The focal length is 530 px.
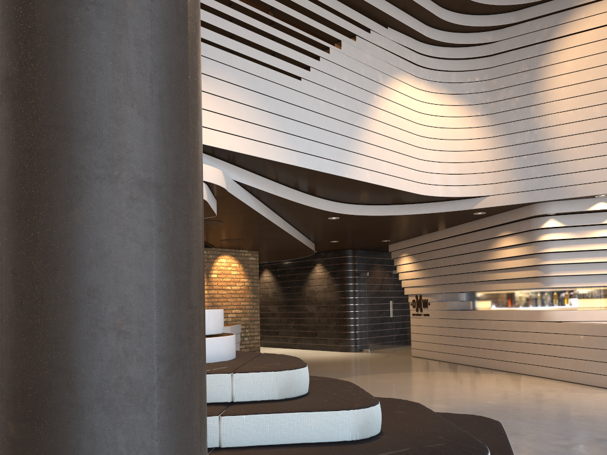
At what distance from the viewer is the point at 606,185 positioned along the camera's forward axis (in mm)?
7476

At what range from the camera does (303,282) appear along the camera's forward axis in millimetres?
14927

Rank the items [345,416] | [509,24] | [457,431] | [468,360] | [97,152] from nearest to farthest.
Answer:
[97,152] → [345,416] → [457,431] → [509,24] → [468,360]

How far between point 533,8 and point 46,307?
29.4 ft

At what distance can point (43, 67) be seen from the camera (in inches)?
33.8

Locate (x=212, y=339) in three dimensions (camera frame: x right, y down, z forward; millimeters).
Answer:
(-585, 719, 3365)

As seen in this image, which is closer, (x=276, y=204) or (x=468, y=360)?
(x=276, y=204)

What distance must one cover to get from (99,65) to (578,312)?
29.2ft

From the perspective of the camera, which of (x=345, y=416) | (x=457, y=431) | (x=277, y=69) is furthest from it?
(x=277, y=69)

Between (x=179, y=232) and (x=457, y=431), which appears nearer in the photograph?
(x=179, y=232)

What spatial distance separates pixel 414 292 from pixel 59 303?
11.8 metres

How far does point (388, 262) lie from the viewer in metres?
13.4

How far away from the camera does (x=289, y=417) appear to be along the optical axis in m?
2.61

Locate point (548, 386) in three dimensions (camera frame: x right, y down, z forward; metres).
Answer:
(3.56, 2.30, 7.55)

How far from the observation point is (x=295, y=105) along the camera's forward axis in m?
6.39

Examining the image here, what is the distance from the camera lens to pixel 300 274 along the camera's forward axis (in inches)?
593

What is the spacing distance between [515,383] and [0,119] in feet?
27.5

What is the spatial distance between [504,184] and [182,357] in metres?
8.05

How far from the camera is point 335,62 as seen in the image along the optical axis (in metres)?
6.99

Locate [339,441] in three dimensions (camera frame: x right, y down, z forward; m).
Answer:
(0.19, 1.10, 2.63)

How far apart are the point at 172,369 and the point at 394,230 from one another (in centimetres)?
1003

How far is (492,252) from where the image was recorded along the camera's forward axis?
9.37 m

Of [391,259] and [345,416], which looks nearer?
[345,416]
